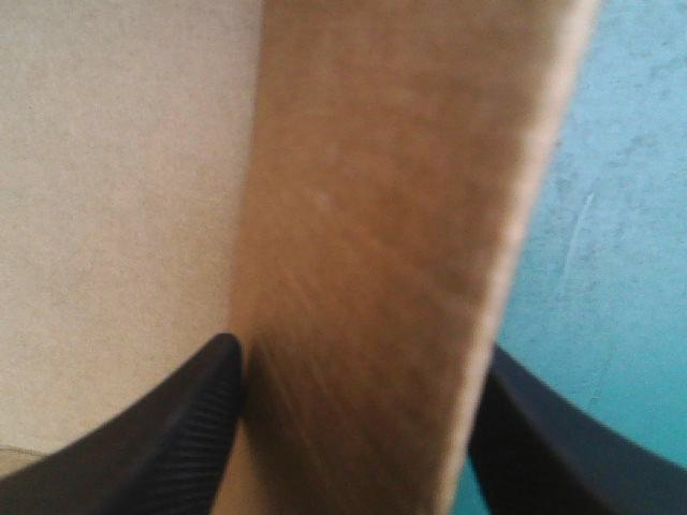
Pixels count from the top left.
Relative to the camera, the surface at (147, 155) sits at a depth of 16.6 centimeters.
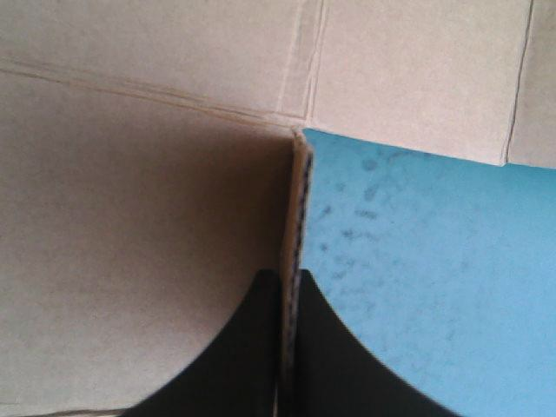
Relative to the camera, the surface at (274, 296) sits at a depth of 10.2 centimeters.
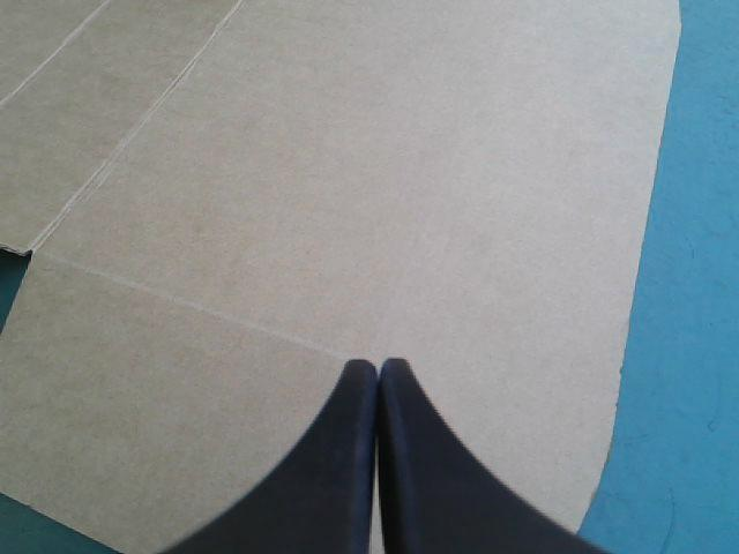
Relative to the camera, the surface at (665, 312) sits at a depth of 25.8 centimeters.
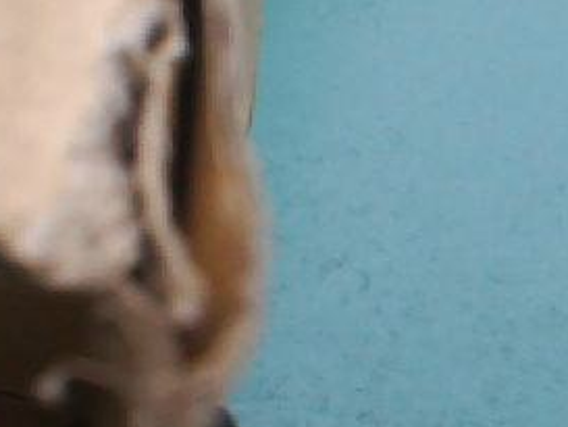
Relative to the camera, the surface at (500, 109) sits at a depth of 32.4 centimeters.
